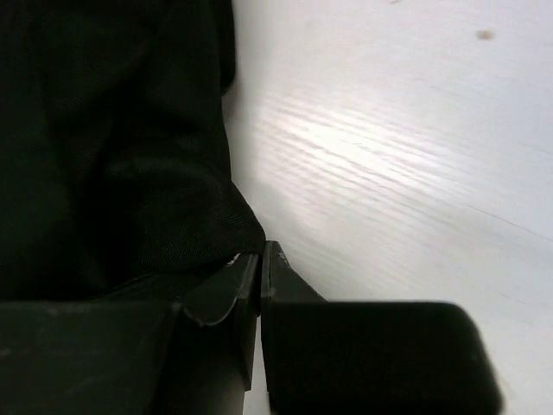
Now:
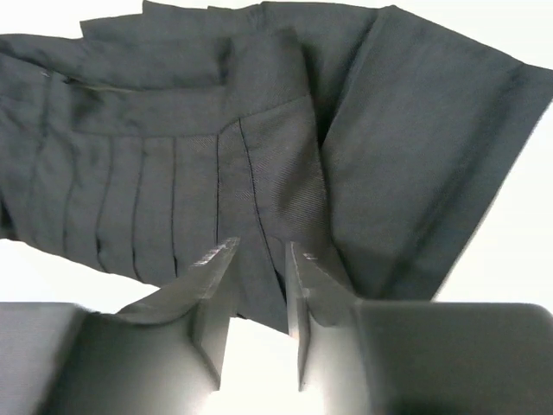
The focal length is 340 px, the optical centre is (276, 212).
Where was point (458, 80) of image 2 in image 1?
out of view
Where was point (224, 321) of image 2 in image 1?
on the gripper
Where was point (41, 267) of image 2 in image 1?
out of view
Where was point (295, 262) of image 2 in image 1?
on the gripper
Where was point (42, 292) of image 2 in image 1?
out of view
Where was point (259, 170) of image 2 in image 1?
moved
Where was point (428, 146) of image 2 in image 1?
out of view
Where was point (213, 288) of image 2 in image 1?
on the gripper
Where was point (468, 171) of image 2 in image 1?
out of view
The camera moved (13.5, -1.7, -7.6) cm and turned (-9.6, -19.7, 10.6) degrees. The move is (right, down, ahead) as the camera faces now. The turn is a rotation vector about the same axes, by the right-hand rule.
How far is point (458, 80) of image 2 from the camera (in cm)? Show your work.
Match in image 1: out of view, so can't triangulate
Depth ≈ 17.1 cm
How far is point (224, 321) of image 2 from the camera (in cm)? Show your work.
Match in image 1: it moves with the camera, so can't triangulate
Depth ≈ 12.2 cm
